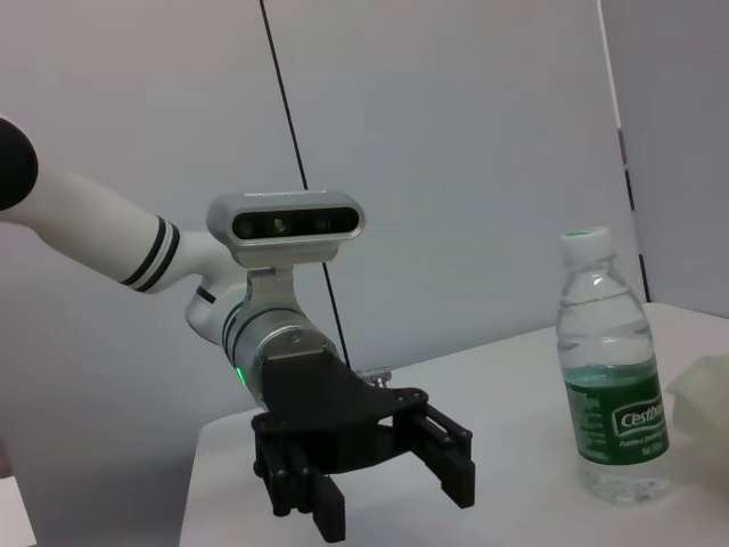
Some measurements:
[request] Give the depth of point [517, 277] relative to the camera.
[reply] Maybe 36.1 inches.
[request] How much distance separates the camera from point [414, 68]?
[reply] Approximately 34.0 inches.
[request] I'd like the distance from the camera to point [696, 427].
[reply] About 18.0 inches.
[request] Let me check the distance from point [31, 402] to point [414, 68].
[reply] 24.4 inches
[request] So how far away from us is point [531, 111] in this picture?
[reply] It's about 34.9 inches away.
